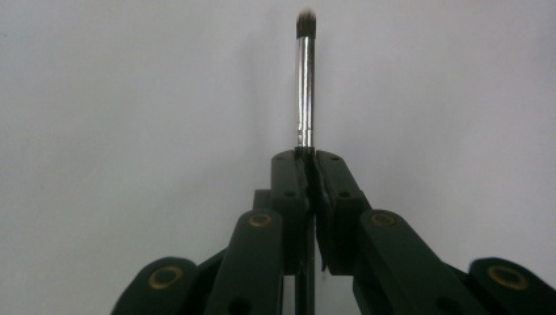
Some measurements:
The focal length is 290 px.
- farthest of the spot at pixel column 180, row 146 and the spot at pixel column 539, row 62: the spot at pixel column 539, row 62
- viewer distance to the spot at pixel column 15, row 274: 105 millimeters
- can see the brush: true
